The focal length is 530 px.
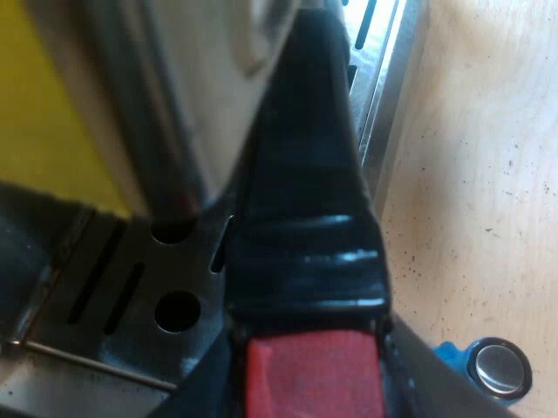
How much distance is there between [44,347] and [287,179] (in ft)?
0.529

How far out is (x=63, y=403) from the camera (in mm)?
204

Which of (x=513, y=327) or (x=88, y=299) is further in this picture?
(x=513, y=327)

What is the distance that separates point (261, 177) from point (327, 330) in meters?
0.030

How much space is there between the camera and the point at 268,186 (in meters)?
0.095

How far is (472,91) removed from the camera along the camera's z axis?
356 mm

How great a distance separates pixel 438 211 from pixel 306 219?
0.237 meters

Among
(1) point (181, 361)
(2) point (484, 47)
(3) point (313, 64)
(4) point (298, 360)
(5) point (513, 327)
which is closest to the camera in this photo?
(4) point (298, 360)

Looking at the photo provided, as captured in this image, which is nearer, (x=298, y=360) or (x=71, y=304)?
(x=298, y=360)

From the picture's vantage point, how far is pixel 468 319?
11.01 inches

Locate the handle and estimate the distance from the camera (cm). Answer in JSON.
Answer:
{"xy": [306, 173], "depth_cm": 9.7}

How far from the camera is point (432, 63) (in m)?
0.368

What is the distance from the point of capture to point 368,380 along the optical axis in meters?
0.081

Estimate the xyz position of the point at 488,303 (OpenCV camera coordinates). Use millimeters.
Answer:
(108, 43, 285)

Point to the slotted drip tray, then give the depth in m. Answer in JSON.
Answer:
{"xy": [131, 297], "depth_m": 0.221}

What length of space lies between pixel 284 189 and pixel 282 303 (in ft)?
0.073

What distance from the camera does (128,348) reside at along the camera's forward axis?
0.211 meters

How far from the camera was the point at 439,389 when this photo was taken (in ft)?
0.262

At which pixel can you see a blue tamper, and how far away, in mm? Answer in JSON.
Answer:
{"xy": [497, 366], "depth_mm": 197}

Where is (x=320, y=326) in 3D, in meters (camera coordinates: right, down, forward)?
(0.005, 0.016, 0.084)

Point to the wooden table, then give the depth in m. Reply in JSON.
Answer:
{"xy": [488, 173], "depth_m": 0.325}
